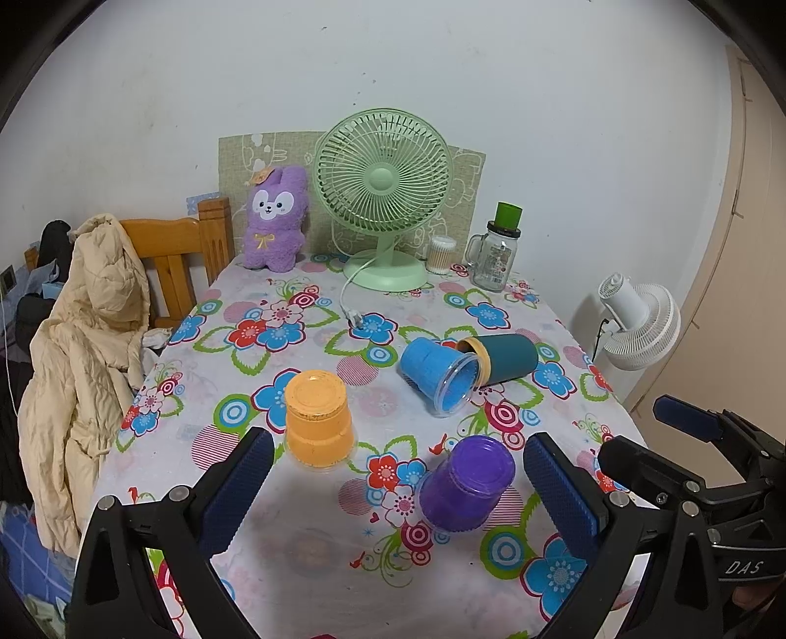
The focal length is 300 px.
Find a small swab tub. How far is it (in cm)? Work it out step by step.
Pixel: (440, 254)
Edges: (438, 274), (444, 236)
Span in pixels = √((444 - 438)² + (274 - 236)²) = 38 px
Actual span ≈ 8.4 cm
Depth = focal length × actual span / span in pixels = 300 × 8.4 / 38 = 66.3 cm
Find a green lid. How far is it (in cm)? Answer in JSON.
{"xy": [508, 216], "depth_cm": 53.2}
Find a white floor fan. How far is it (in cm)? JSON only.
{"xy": [638, 324], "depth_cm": 64.1}
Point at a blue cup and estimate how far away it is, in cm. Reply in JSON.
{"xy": [436, 376], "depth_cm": 31.1}
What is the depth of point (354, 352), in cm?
40.8
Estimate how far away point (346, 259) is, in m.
0.66
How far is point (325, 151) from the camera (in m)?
0.39
